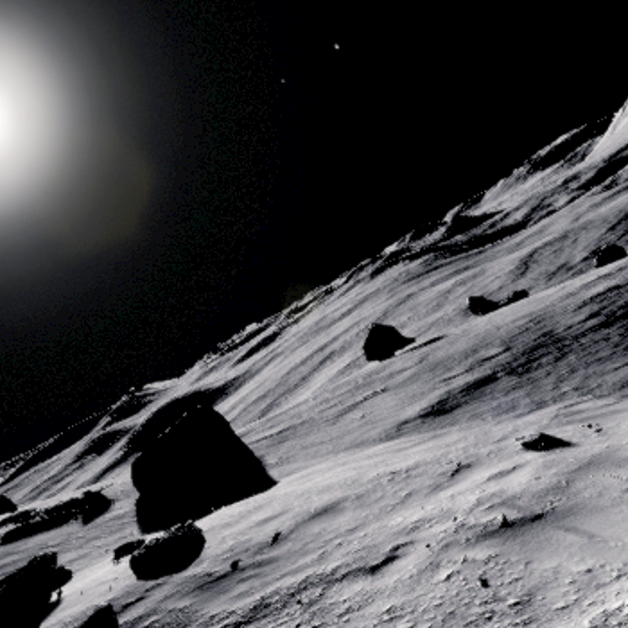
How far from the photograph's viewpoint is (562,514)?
517 cm

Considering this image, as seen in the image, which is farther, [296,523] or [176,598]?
[296,523]

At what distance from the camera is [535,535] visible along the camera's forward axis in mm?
4898

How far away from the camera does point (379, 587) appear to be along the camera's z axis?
509 cm

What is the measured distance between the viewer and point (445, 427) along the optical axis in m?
13.1

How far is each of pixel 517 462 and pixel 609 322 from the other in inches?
431

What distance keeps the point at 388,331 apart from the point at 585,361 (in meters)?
20.9

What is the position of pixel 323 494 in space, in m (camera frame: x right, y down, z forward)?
(0.22, 3.09, 9.59)

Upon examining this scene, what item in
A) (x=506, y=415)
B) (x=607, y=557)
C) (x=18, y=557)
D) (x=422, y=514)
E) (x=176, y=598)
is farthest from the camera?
(x=18, y=557)

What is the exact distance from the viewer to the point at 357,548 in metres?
6.55

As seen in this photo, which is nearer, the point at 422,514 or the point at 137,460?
the point at 422,514

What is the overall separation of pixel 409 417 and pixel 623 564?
11.4m

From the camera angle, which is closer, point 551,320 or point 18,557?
point 18,557

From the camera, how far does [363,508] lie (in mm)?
8072

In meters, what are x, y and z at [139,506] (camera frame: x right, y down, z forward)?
(-4.80, 5.52, 16.66)

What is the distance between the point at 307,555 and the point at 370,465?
12.5 ft

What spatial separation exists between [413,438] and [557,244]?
70775mm

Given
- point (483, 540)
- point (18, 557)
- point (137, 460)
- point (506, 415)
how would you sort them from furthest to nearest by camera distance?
point (137, 460) → point (18, 557) → point (506, 415) → point (483, 540)

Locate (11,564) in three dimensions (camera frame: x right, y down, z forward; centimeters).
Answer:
(-722, 618, 1472)

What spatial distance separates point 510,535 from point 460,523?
89cm

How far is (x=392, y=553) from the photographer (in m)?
5.86

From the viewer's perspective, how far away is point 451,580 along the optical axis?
180 inches

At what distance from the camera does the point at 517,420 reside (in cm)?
1068
